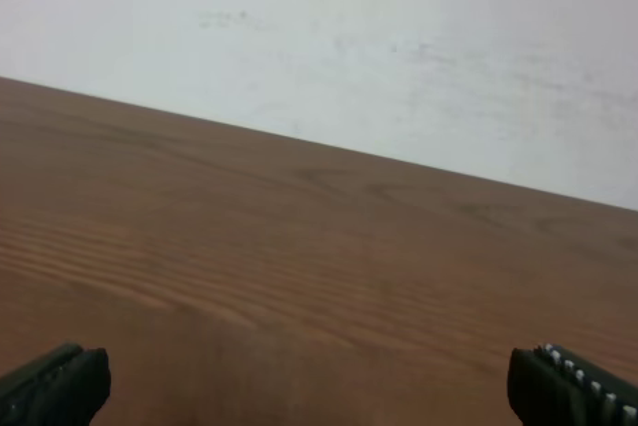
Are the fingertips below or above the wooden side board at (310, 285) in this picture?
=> below
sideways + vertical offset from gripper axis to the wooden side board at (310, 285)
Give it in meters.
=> left 0.001 m, then down 0.153 m
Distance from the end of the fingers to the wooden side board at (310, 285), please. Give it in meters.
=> 0.292 m
